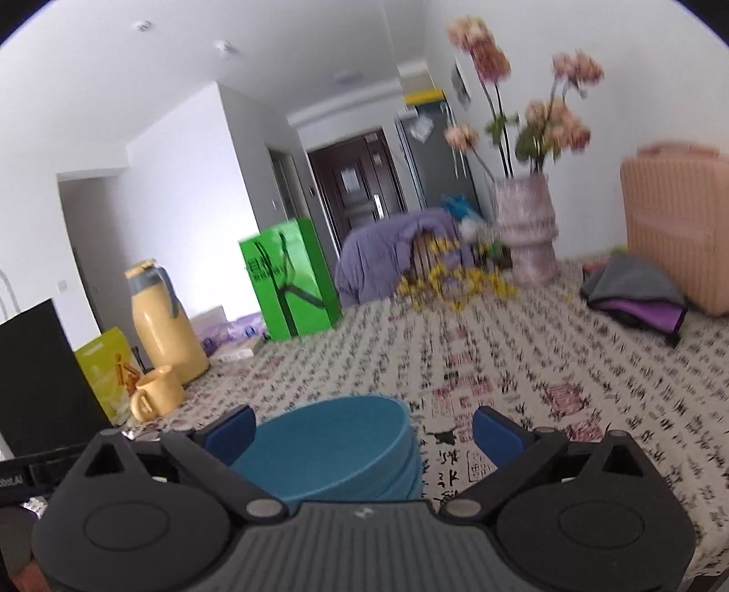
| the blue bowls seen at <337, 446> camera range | 0.3 meters |
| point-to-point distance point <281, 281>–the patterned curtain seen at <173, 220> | patterned curtain not visible |
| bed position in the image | not found |
